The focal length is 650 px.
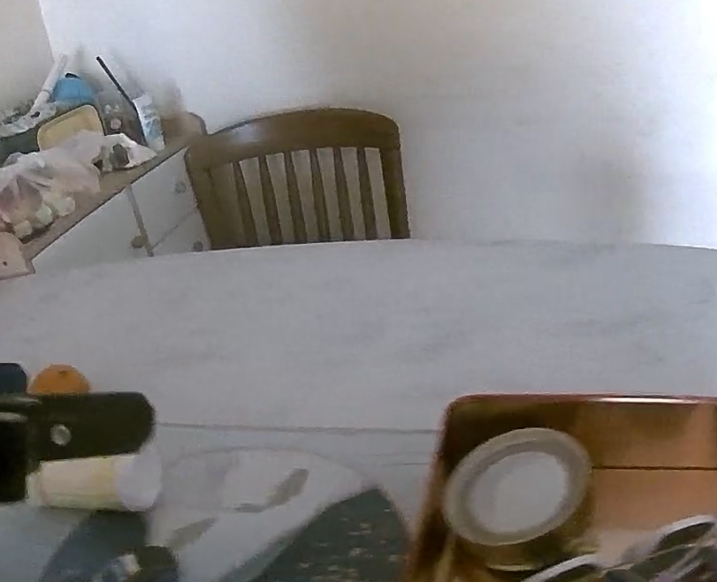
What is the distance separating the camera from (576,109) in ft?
3.828

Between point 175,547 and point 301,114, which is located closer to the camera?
point 175,547

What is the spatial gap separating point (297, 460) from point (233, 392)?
0.353ft

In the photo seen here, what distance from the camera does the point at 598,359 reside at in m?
0.453

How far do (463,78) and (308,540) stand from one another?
3.396 ft

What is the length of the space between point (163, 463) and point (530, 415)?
0.259 m

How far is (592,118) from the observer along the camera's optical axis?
1.168 meters

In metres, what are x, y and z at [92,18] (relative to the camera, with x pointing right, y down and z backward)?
(-0.587, -0.636, -1.307)

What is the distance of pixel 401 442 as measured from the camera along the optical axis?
1.360 feet

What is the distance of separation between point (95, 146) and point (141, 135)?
0.122m

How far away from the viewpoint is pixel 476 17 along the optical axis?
1137 mm

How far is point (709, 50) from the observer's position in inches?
40.79

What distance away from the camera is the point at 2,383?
21.7 centimetres

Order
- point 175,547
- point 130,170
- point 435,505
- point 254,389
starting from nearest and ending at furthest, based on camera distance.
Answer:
point 435,505
point 175,547
point 254,389
point 130,170

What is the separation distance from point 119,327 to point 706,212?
1089 mm

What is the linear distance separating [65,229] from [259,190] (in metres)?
0.472

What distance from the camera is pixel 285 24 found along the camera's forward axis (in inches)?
48.46

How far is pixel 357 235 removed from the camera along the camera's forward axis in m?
1.340

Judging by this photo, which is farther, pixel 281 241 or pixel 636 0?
pixel 281 241

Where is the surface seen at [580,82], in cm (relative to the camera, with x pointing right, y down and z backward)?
(40.1, -40.3, -114.2)

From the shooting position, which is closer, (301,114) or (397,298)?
(397,298)

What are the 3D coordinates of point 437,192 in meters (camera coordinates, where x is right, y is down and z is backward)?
(0.156, -0.203, -1.320)

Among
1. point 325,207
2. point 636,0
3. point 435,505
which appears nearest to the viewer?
point 435,505
